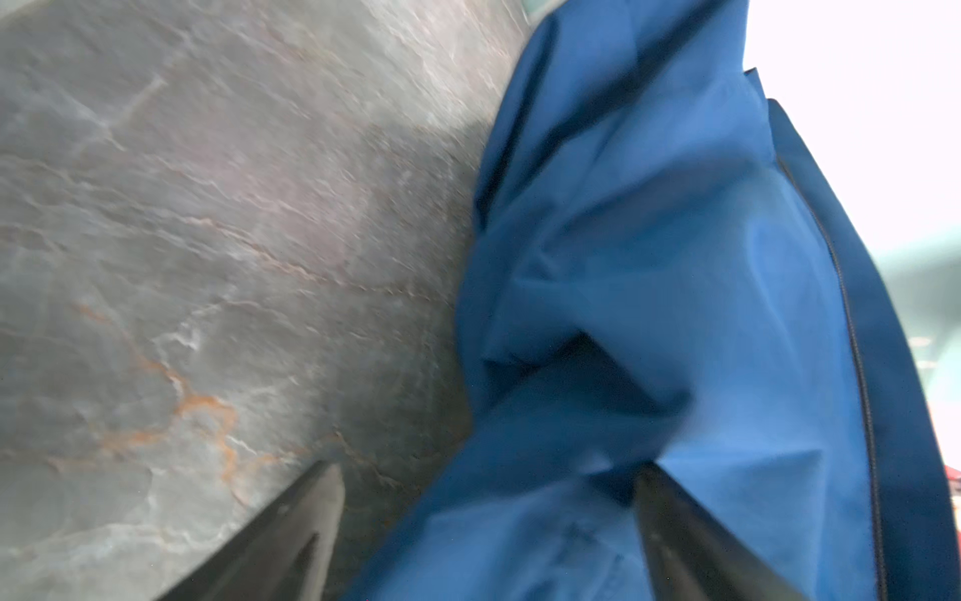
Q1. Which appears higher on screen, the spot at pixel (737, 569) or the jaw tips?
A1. the jaw tips

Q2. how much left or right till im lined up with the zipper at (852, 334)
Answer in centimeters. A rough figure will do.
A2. 18 cm to the right

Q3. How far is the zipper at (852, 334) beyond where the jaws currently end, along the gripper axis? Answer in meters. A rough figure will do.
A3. 0.08 m

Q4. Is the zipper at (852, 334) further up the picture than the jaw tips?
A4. yes

